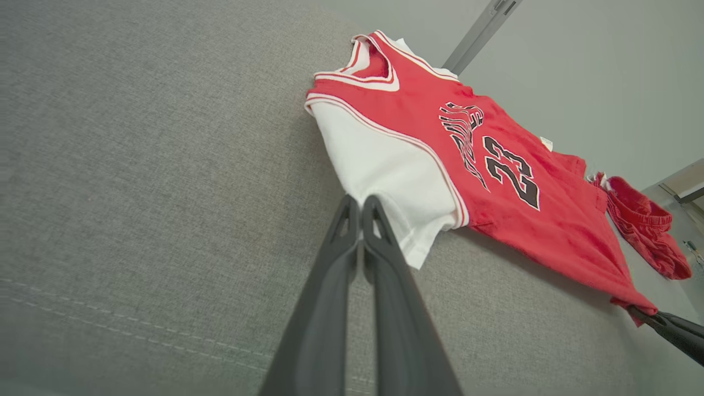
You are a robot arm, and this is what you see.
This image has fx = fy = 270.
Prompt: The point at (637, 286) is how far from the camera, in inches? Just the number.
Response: 13.0

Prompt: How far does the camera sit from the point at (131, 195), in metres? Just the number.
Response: 0.141

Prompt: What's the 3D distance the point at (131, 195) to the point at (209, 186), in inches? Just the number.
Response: 1.5

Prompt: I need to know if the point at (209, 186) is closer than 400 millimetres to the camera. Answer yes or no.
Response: yes

